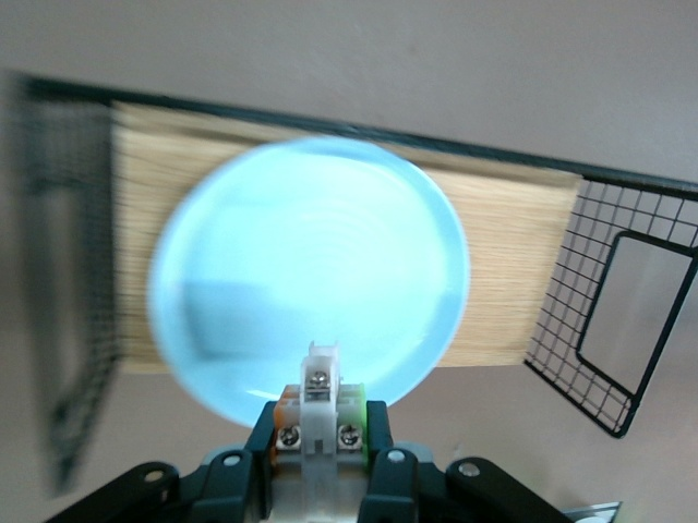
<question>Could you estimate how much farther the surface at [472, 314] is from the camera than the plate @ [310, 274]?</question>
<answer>1.9 inches.</answer>
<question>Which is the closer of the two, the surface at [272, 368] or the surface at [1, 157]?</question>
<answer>The surface at [272, 368].</answer>
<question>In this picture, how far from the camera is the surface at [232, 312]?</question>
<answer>10.1 inches.</answer>
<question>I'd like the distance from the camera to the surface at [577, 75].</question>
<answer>17.5 inches.</answer>
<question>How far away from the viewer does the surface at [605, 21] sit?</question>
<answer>17.0 inches.</answer>
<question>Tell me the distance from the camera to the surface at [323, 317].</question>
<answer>10.8 inches.</answer>
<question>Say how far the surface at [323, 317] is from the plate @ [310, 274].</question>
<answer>1.3 inches.</answer>
